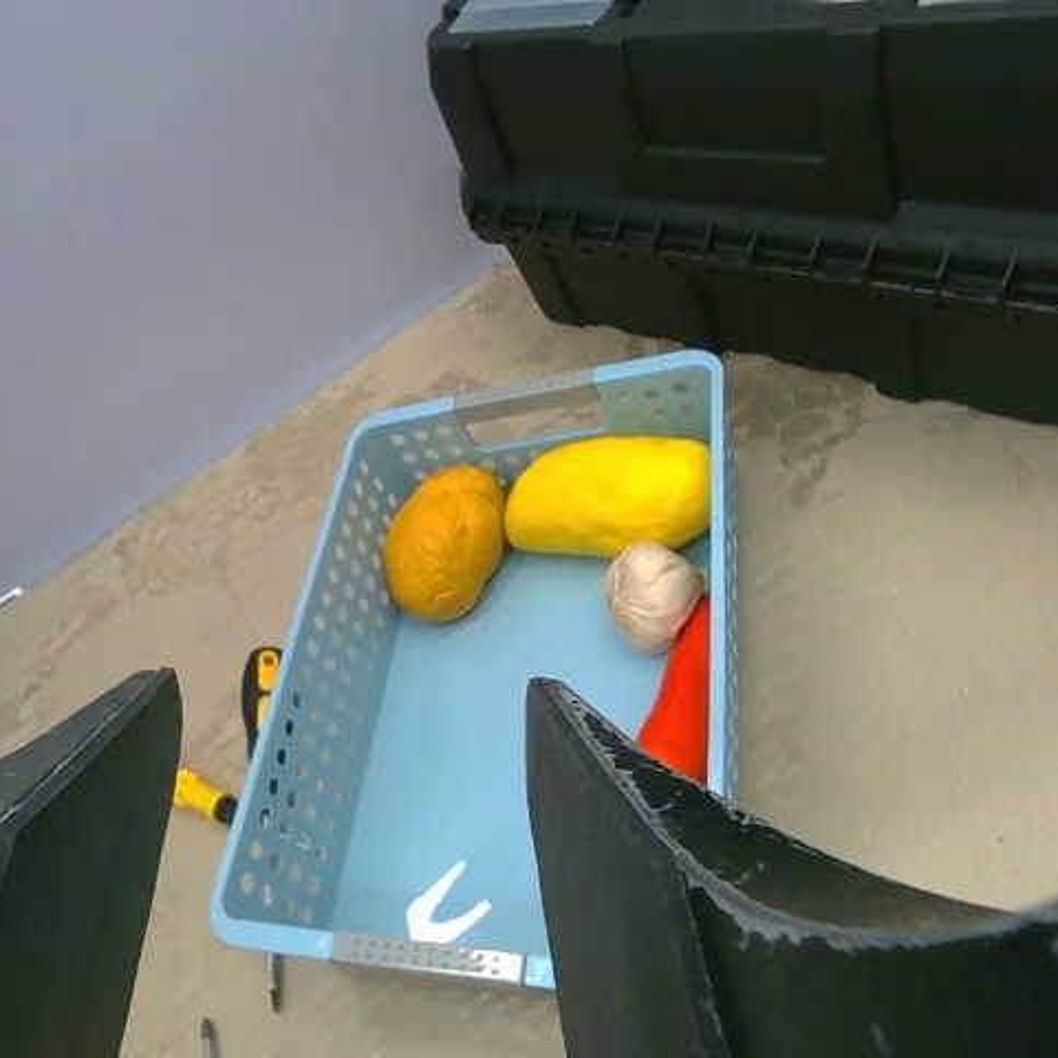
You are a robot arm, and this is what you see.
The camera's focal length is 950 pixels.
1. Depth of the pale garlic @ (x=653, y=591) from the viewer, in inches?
17.5 inches.
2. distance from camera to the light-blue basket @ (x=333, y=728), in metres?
0.490 metres.
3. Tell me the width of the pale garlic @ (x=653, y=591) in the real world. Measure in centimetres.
4.3 centimetres.
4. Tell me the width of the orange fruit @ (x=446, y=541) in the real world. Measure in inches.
2.5 inches.
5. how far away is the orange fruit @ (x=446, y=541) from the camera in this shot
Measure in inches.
20.3 inches.
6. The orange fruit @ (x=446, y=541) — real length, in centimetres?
9.2 centimetres.
